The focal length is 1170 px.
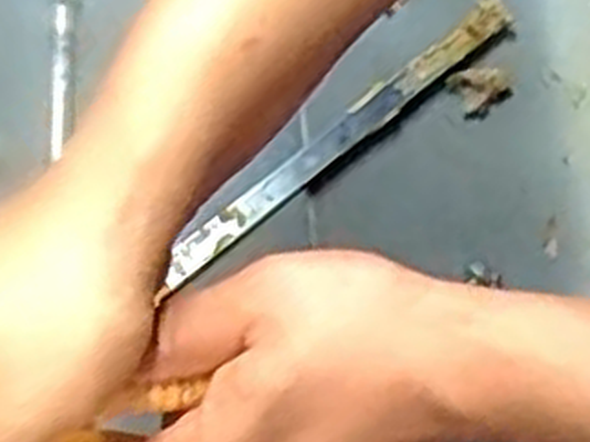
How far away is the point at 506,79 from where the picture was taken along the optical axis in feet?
2.330

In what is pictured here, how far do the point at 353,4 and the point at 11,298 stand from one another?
146 mm

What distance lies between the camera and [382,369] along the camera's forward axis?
37.2cm

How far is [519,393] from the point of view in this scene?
36.7cm

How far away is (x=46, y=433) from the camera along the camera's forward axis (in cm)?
35.5

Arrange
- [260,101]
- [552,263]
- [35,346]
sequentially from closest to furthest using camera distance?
1. [35,346]
2. [260,101]
3. [552,263]

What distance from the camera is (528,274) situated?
0.693 meters

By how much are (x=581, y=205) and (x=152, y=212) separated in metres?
0.402

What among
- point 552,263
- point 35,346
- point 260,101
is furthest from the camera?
point 552,263

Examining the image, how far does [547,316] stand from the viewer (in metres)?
0.379

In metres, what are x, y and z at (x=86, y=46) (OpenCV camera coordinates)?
(-0.120, -0.100, 0.665)

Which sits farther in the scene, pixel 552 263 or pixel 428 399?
pixel 552 263

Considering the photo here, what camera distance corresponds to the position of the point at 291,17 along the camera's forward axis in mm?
374

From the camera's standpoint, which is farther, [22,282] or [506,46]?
[506,46]

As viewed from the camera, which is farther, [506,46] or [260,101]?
[506,46]

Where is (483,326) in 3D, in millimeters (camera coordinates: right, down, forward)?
(58, 32, 376)

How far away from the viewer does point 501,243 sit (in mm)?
695

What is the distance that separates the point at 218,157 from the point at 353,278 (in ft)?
0.191

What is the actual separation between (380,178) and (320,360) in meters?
0.324

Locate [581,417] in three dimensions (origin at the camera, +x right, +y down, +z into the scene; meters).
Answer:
(0.084, 0.058, 0.362)

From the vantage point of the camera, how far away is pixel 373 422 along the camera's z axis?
377mm

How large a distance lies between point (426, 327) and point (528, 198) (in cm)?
34.5

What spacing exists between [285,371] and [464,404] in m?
0.056
